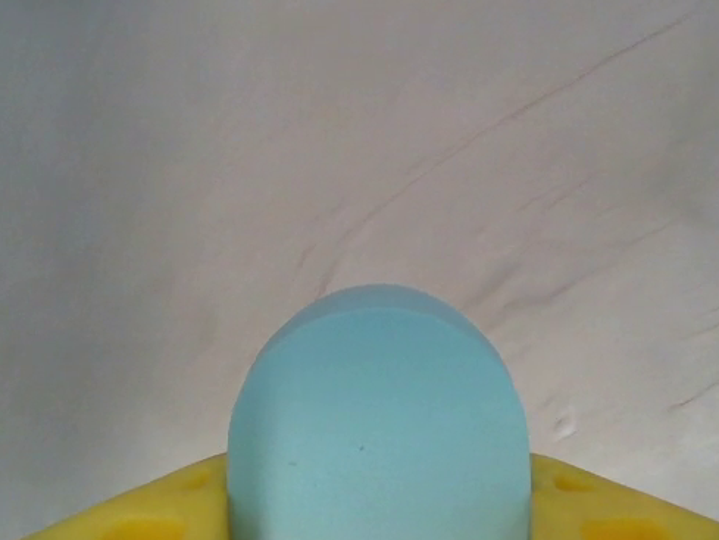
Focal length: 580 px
What's the distance to the blue case at <378, 403> from the camera position?
0.071 m

Find which of the spot at <480, 347> and the spot at <318, 267> lies farther from the camera.
the spot at <318, 267>

From the camera, how far is the spot at <19, 27>?
0.162 m

How far is the spot at <571, 455> from where the picture was taken?
0.164 m

So which is further, the spot at <200, 265> or the spot at <459, 350>?
the spot at <200, 265>

Give the depth of the spot at <549, 27> relative to the camera.
0.169 m

How far is the spot at <571, 455> to the blue case at <378, 403>?
0.116 m

